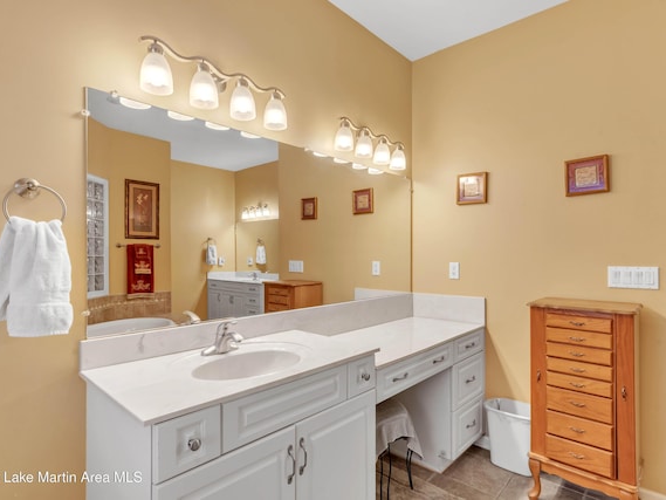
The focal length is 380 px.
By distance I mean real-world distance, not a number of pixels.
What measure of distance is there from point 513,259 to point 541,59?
1.22m

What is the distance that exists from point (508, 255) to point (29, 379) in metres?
2.42

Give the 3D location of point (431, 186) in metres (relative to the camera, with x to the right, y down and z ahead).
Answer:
(0.71, -0.46, 2.75)

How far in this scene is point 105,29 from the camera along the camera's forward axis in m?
1.35

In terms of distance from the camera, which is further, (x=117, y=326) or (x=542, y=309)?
(x=542, y=309)

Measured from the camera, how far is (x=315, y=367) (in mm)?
1276

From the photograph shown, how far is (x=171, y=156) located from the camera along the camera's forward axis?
162 centimetres

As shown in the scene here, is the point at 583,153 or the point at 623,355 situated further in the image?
the point at 583,153

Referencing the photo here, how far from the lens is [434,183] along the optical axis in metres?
2.73

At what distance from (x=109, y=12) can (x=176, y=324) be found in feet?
3.94

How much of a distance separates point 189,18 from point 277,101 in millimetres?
494

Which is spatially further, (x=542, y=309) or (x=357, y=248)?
(x=357, y=248)

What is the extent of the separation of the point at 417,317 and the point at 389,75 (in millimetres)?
1726

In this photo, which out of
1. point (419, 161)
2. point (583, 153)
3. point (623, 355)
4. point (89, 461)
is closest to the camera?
point (89, 461)

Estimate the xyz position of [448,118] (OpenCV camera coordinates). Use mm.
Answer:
(819, -926, 2673)

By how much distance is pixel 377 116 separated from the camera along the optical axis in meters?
2.56

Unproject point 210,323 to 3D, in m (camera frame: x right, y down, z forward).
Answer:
(-0.53, 0.32, 1.64)

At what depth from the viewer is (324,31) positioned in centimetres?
219

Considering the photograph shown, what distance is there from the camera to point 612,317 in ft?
5.64

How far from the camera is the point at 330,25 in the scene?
223cm

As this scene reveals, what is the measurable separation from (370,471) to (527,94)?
2279 millimetres

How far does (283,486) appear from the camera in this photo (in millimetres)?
1189

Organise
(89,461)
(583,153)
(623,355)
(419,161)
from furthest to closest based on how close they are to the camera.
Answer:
(419,161) → (583,153) → (623,355) → (89,461)
